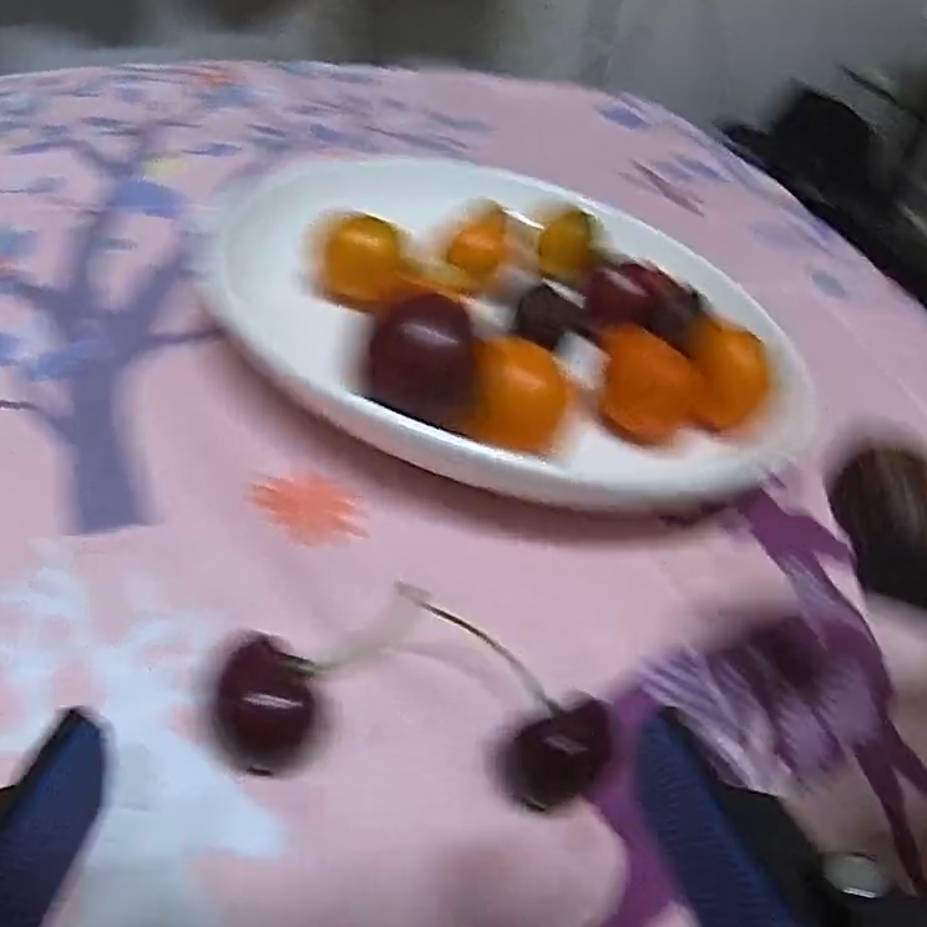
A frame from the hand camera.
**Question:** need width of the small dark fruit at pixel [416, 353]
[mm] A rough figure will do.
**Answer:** Maybe 30 millimetres.

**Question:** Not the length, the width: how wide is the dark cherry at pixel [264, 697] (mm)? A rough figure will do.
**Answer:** Around 23 millimetres, I'd say.

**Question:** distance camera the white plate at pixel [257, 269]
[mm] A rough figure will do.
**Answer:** Around 292 millimetres.

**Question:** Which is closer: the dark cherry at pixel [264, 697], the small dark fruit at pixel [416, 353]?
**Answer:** It looks like the dark cherry is nearer.

